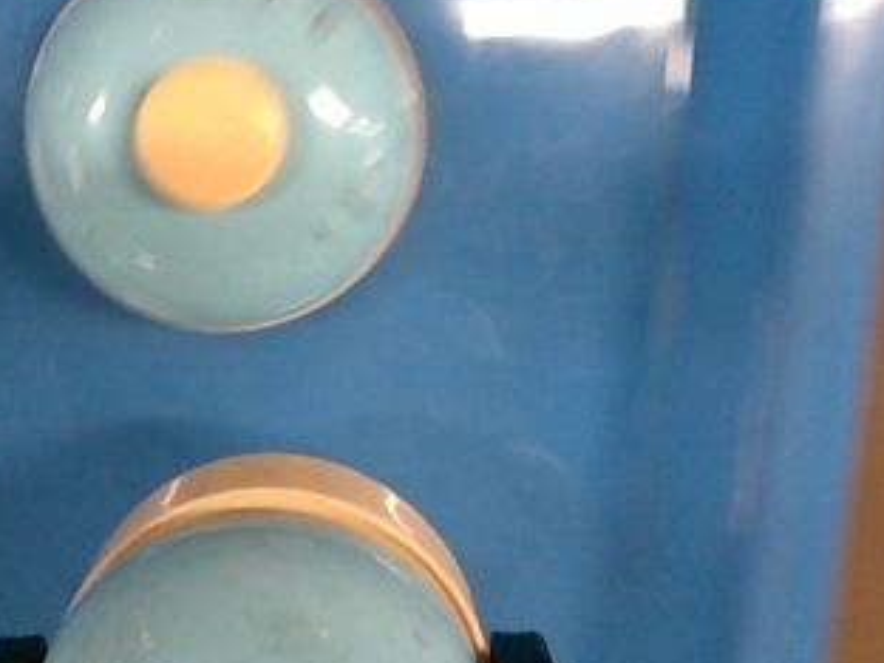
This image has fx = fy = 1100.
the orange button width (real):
0.021 m.
